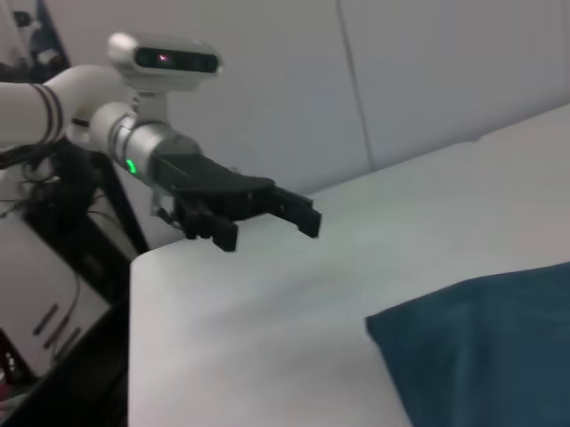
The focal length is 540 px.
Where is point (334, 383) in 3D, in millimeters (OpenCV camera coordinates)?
(39, 149, 478)

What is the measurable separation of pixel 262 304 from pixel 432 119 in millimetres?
472

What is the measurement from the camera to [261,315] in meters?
0.608

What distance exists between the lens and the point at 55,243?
1797 millimetres

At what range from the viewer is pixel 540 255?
0.571 m

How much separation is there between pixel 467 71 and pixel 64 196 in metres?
1.300

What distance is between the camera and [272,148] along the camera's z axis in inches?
33.92

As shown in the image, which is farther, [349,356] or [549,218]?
[549,218]

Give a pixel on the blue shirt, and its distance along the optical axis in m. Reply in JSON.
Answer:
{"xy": [485, 347], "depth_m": 0.462}

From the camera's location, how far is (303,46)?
0.806 metres

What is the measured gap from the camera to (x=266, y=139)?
85.3 centimetres

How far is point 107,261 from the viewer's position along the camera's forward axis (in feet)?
6.174

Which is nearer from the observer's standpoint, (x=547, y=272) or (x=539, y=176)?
(x=547, y=272)

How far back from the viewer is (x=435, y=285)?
1.880ft

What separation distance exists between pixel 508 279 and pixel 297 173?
0.427 m

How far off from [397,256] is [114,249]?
57.54 inches

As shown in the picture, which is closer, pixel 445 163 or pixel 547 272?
pixel 547 272

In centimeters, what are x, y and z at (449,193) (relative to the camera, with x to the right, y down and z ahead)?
(22.4, -3.0, 76.3)
